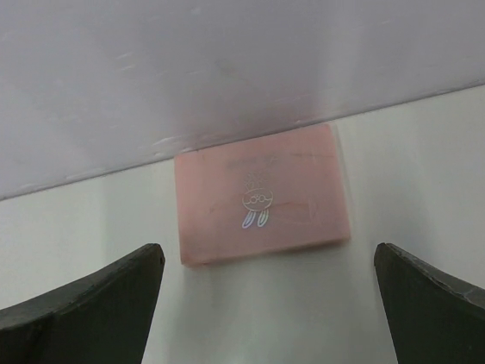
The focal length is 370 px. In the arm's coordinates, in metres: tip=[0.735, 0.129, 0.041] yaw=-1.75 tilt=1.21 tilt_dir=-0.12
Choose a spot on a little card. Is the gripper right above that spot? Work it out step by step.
Little card: pixel (261, 204)
Where the gripper would land: (267, 250)
Offset right in the image ≈ -0.002 m
Offset up in the image ≈ 0.019 m
Image right, in the arm's axes = (cos(yaw), sin(yaw)) = (cos(-1.75), sin(-1.75)) = (-0.178, -0.984)
Image up, in the arm's axes = (-sin(yaw), cos(yaw)) = (0.984, -0.178)
Move = offset right × image right + offset up × image up = -0.002 × (-0.178, -0.984) + 0.019 × (0.984, -0.178) = (0.019, -0.001) m
Target = tip + move = (0.735, 0.129) + (0.019, -0.001) = (0.754, 0.128) m
Length of the move = √(0.019² + (-0.001)²) = 0.019 m
Lined up (within 0.02 m)? 0.019 < 0.02, so yes
